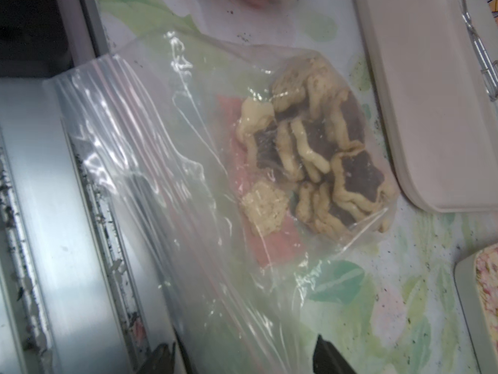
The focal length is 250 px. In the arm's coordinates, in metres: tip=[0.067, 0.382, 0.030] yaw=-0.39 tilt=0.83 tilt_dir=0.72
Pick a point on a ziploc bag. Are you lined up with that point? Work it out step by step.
Ziploc bag: pixel (225, 145)
Going straight down, the gripper lands at: (226, 341)
Error right in the picture ≈ -0.002 m
Error up in the picture ≈ 0.092 m
Picture right, in the arm's axes = (cos(yaw), sin(yaw)) = (cos(-0.39), sin(-0.39)) = (0.925, -0.380)
Picture up, in the arm's axes = (-sin(yaw), cos(yaw)) = (0.380, 0.925)
Move = error right · picture right + error up · picture up = -0.002 · (0.925, -0.380) + 0.092 · (0.380, 0.925) = (0.033, 0.086) m
Goal = tip + move = (0.067, 0.382) + (0.033, 0.086) = (0.100, 0.468) m
Distance to move = √(0.033² + 0.086²) = 0.092 m
Lined up (within 0.02 m)? 0.092 ≥ 0.02, so no
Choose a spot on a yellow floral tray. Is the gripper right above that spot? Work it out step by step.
Yellow floral tray: pixel (488, 275)
Going straight down, the gripper lands at: (226, 341)
Error right in the picture ≈ 0.273 m
Error up in the picture ≈ 0.031 m
Picture right, in the arm's axes = (cos(yaw), sin(yaw)) = (cos(-0.39), sin(-0.39)) = (0.925, -0.380)
Picture up, in the arm's axes = (-sin(yaw), cos(yaw)) = (0.380, 0.925)
Move = error right · picture right + error up · picture up = 0.273 · (0.925, -0.380) + 0.031 · (0.380, 0.925) = (0.264, -0.075) m
Goal = tip + move = (0.067, 0.382) + (0.264, -0.075) = (0.331, 0.307) m
Distance to move = √(0.264² + (-0.075)²) = 0.274 m
Lined up (within 0.02 m)? 0.274 ≥ 0.02, so no
